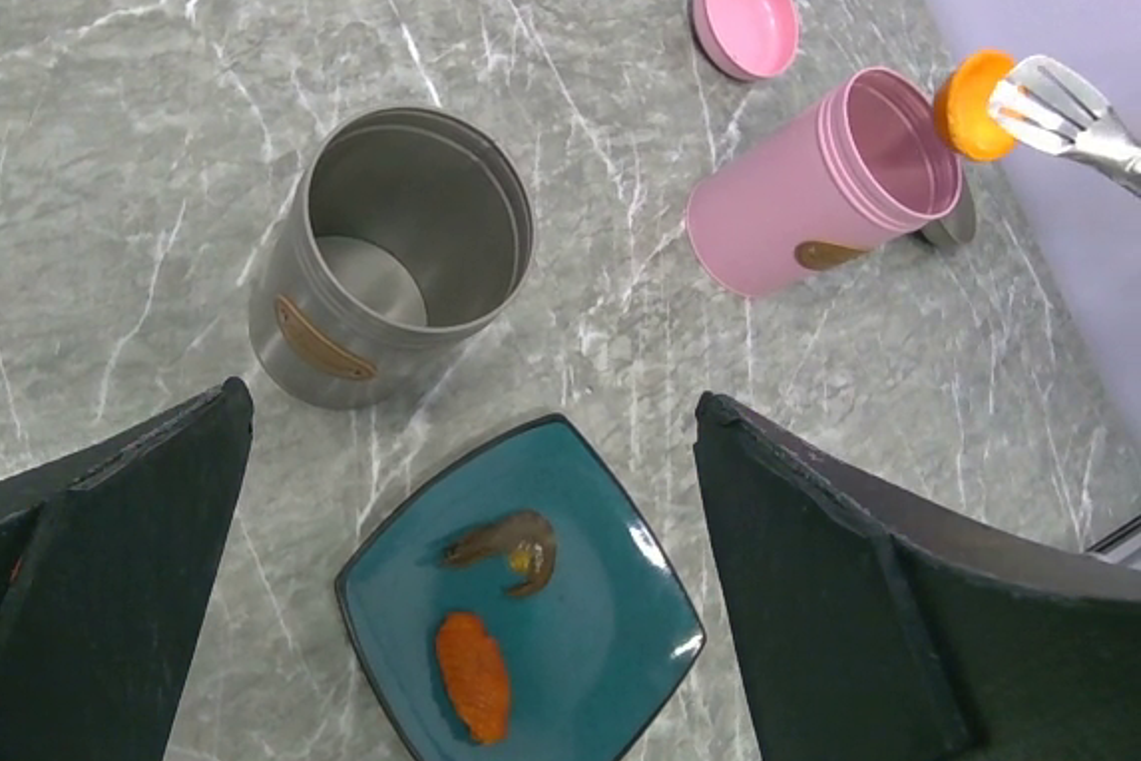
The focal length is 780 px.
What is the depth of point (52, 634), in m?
0.086
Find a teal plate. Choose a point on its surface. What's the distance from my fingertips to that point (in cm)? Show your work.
Where the fingertips would meet: pixel (470, 406), depth ~ 14.9 cm
Teal plate: pixel (598, 648), depth ~ 45.2 cm
Forward = object depth - fingertip depth = 45.2 - 14.9 = 30.3 cm
Right of the fingertips ~ 6.2 cm
Down from the fingertips ~ 17.7 cm
Distance = sqrt(forward**2 + right**2 + down**2) = sqrt(30.3**2 + 6.2**2 + 17.7**2) = 35.6 cm
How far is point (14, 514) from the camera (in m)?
0.085
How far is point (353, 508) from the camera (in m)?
0.432
